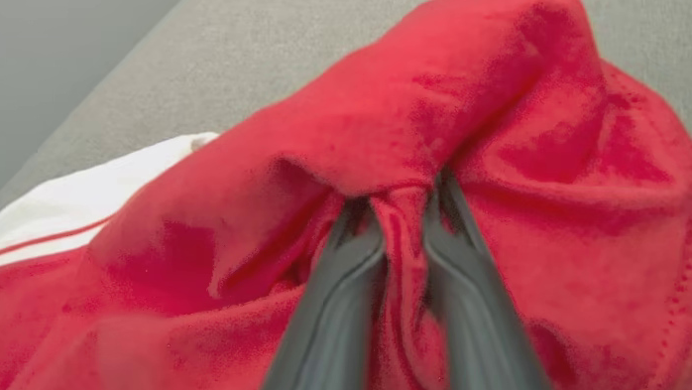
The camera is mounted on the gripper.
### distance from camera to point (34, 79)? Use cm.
Roughly 52.3 cm.

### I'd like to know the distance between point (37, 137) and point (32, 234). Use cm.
32.6 cm or so.

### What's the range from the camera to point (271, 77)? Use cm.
33.8 cm.

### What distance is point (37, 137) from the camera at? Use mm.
About 545 mm from the camera.

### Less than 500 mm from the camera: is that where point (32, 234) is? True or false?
True

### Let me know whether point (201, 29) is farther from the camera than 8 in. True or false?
True

